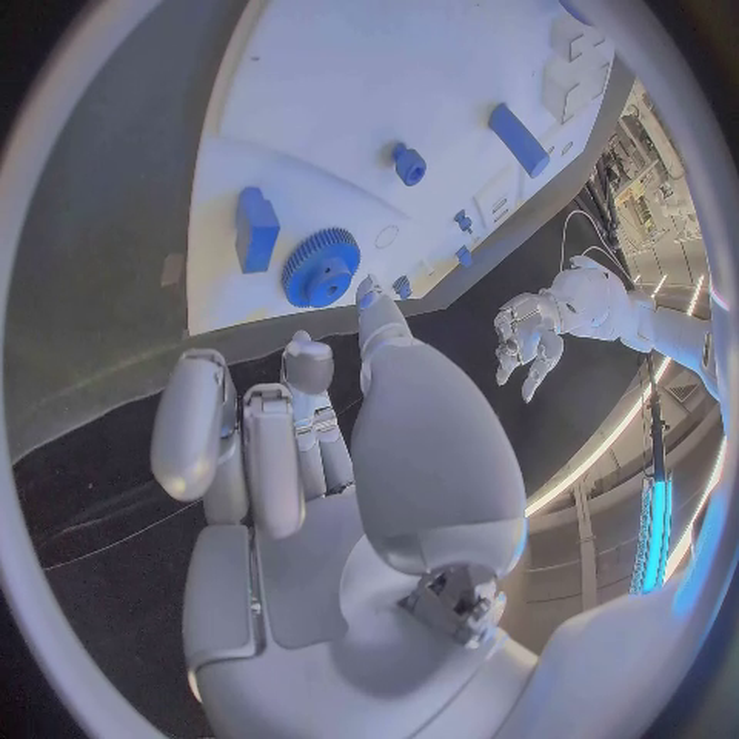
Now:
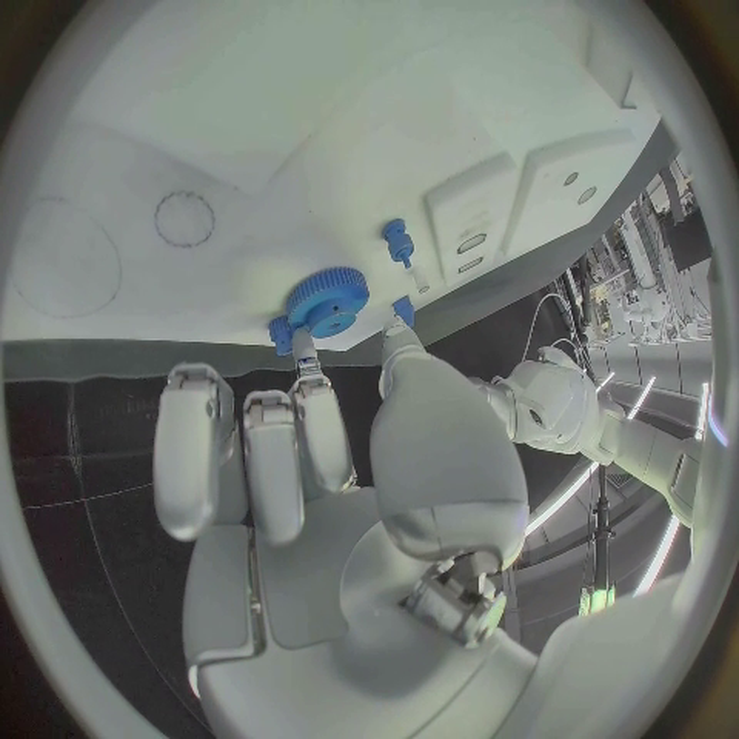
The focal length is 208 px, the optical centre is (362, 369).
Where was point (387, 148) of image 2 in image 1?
[462, 187]
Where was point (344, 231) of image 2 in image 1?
[442, 222]
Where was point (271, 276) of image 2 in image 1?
[408, 252]
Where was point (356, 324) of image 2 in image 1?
[436, 271]
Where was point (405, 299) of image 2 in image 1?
[466, 245]
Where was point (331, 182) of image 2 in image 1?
[442, 206]
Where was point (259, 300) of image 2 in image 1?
[397, 267]
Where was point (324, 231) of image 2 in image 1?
[434, 225]
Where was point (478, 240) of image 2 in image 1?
[505, 200]
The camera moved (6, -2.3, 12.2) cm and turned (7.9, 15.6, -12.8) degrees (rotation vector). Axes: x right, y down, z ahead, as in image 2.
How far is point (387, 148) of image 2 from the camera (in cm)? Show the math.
Same point in image 1: (462, 187)
Lens distortion: too large to triangulate
Estimated depth ≈ 6.2 cm
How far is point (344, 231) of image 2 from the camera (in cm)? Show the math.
Same point in image 1: (442, 222)
Lens distortion: too large to triangulate
Estimated depth ≈ 9.9 cm
